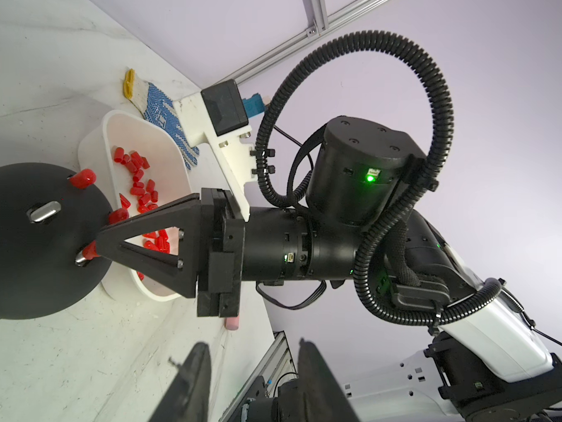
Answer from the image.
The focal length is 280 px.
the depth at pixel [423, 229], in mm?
It's 257 millimetres away.
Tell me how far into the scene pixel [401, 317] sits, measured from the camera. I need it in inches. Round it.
9 inches from the camera.
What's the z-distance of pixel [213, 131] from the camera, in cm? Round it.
19 centimetres from the camera.
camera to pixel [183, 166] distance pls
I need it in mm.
Around 469 millimetres.
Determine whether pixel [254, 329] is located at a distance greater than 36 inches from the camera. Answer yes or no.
no
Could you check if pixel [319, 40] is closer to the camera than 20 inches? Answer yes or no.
no
